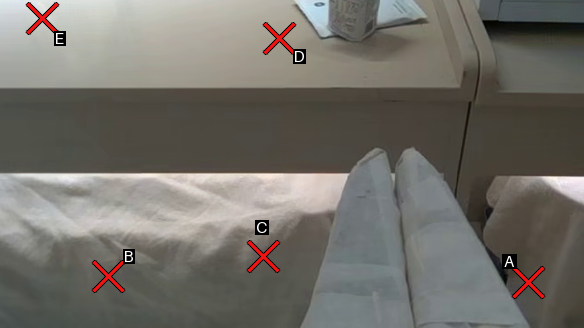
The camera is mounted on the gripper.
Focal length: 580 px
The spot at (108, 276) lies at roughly 862 mm from the camera.
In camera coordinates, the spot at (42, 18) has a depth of 675 mm.
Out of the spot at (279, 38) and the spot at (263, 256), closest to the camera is the spot at (279, 38).
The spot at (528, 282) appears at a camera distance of 854 mm.
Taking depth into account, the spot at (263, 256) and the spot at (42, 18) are 399 mm apart.
